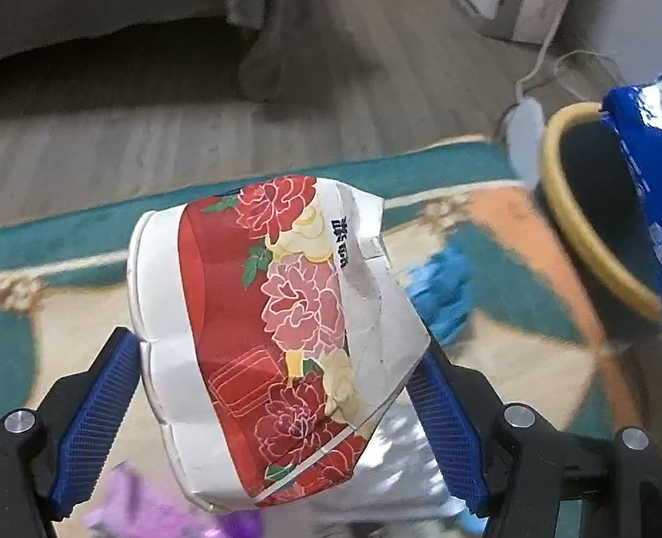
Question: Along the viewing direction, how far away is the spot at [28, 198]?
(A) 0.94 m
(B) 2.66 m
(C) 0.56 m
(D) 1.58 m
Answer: C

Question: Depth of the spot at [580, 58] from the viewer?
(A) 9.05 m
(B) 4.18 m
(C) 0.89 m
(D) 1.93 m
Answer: C

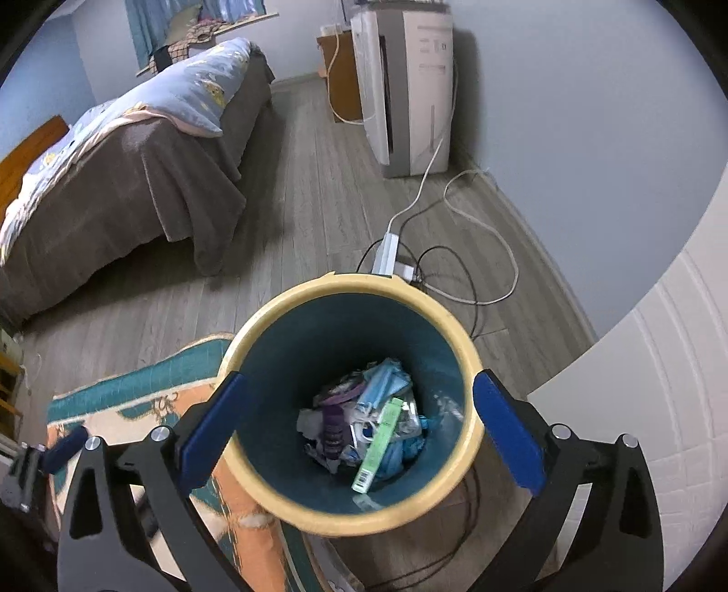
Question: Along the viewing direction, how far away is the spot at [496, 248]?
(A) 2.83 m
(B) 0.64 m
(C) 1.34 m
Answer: B

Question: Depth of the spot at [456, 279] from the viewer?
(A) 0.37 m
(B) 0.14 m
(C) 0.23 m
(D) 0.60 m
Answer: D

